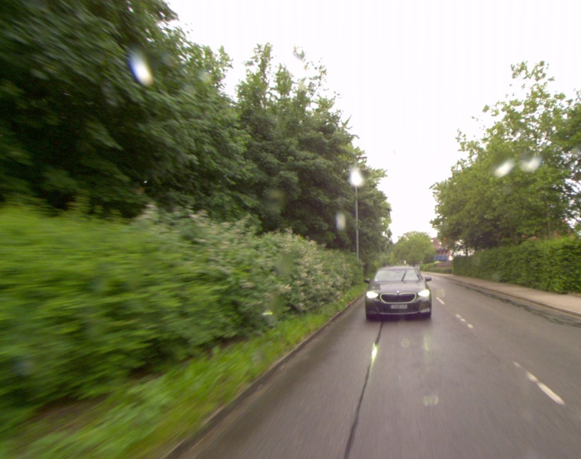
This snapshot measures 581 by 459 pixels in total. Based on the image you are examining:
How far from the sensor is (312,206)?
23.2 m

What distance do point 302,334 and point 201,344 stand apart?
312cm

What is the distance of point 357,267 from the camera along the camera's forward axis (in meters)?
23.4

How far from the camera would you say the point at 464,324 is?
383 inches

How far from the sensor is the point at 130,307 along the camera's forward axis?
4.79 meters

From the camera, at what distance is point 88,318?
14.4 ft

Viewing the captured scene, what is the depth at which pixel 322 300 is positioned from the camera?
12.6 m

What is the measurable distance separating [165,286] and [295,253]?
498 cm

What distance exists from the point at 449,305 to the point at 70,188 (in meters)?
11.9

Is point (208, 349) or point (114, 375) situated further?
point (208, 349)

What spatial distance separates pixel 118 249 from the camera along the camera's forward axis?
20.9 ft

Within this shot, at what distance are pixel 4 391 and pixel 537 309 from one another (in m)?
13.9

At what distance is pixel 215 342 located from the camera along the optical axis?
6378 millimetres

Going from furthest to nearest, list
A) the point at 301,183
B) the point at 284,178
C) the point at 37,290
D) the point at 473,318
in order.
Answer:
the point at 301,183 → the point at 284,178 → the point at 473,318 → the point at 37,290

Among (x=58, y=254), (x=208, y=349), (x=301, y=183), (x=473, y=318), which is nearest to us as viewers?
(x=58, y=254)

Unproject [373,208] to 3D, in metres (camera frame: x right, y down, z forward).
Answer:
(6.92, -1.70, 31.82)

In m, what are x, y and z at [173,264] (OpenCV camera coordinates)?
(-1.63, 0.55, 6.65)

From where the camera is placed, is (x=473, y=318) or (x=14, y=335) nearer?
(x=14, y=335)

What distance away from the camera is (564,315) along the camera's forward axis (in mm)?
10370

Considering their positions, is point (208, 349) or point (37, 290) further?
point (208, 349)

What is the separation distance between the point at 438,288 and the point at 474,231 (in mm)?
14936

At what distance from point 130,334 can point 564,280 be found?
16.5m

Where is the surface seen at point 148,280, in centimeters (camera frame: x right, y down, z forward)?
(-144, 58, 488)
